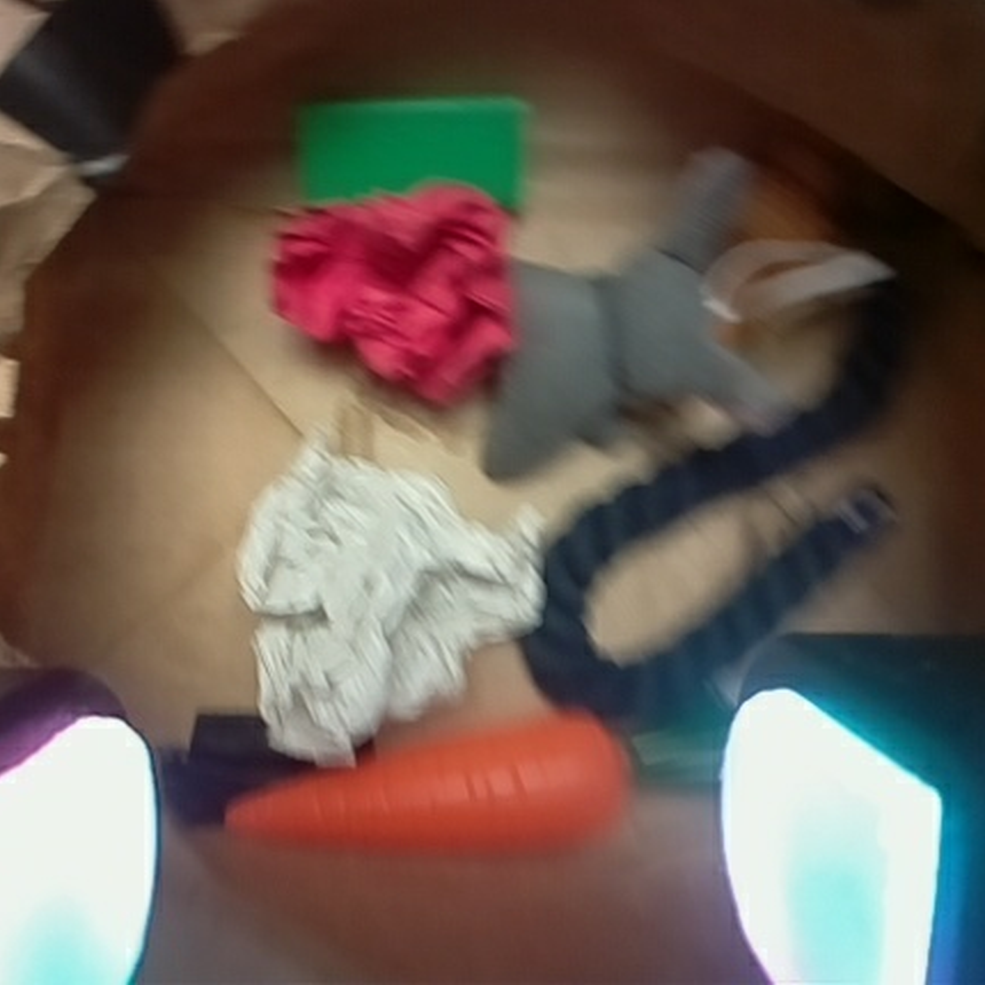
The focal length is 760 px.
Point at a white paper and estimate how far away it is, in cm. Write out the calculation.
Position in the image: (369, 596)
Opposite edges: (332, 761), (422, 474)
Size in pixels = sqrt((422 - 332)**2 + (761 - 474)**2) = 301 px
True size ~ 7.3 cm
Depth = focal length * true size / size in pixels = 760 * 7.3 / 301 = 18.4 cm
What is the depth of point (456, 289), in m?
0.18
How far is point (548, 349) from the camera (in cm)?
19.0
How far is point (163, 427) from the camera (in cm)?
21.9
